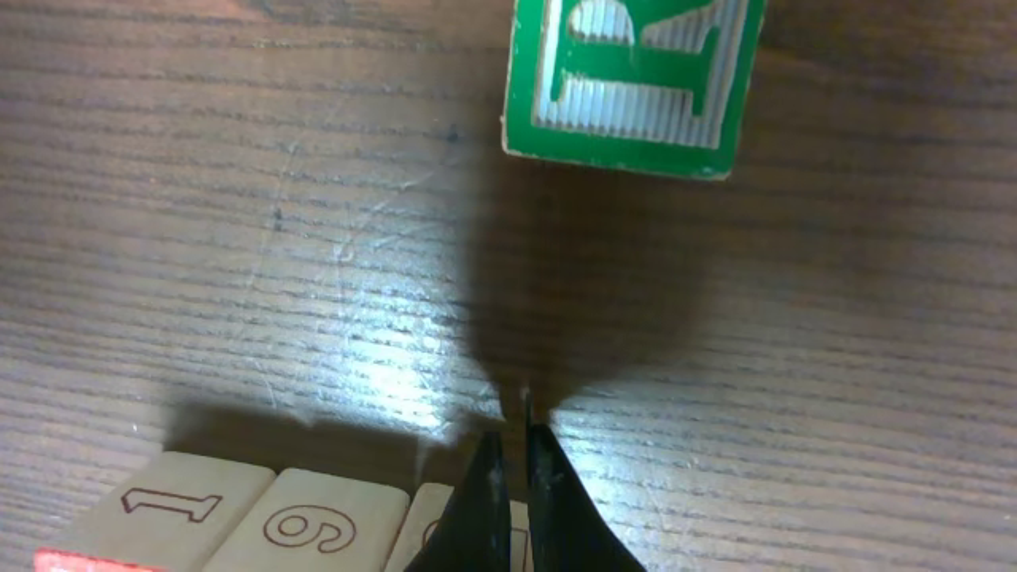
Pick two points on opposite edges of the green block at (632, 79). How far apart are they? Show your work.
Physical span ≈ 2.8 cm
Edges: (509, 67), (746, 91)
Span in the image = √((746 - 509)² + (91 - 67)²) = 238 px
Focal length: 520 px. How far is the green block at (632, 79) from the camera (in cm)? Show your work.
Depth = focal length × physical span / span in the image = 520 × 2.8 / 238 = 6.1 cm
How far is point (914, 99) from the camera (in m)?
0.084
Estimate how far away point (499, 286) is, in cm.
10.0
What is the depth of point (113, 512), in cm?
10.0
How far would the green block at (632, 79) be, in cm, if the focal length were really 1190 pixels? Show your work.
Depth = focal length × physical span / span in the image = 1190 × 2.8 / 238 = 14.0 cm
